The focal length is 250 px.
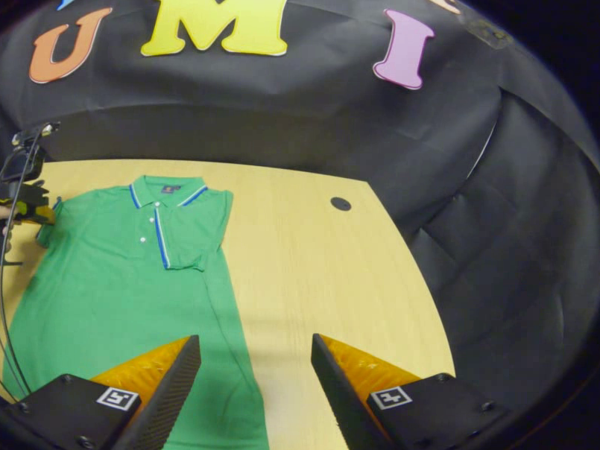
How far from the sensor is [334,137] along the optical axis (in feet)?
2.02

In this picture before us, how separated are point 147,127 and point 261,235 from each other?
1.455ft

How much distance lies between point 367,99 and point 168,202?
1.838ft

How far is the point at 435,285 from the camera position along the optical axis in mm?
865

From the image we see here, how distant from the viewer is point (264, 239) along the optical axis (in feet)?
1.41

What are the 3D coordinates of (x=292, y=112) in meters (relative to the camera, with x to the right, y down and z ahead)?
(-0.006, -0.317, 0.541)

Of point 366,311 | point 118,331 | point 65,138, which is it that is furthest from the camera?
point 65,138

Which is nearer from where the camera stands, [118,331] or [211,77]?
[118,331]

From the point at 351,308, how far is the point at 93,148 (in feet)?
2.58

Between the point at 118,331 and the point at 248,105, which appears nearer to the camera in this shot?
the point at 118,331

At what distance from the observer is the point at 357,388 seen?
0.266ft

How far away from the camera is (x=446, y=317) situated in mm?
789

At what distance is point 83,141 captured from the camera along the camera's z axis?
1.423ft

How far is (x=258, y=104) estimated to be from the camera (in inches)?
19.98

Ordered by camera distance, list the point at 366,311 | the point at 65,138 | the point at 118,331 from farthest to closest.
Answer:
the point at 65,138, the point at 366,311, the point at 118,331

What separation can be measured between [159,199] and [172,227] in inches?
4.29

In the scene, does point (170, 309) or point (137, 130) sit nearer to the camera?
point (170, 309)

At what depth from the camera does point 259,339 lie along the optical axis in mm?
275

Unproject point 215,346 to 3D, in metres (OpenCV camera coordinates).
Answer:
(-0.098, 0.170, 0.248)

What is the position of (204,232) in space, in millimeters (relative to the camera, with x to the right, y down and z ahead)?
(-166, 13, 398)

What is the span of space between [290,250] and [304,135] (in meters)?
0.37

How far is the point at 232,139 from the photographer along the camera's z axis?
57.2 centimetres

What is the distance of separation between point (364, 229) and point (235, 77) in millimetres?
496
